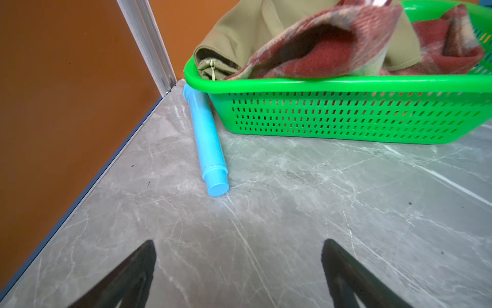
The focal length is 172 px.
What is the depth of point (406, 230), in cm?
15.7
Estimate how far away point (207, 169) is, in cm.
19.7
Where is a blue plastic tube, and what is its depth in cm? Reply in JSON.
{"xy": [207, 133], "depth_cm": 23.1}
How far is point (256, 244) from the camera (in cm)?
16.6
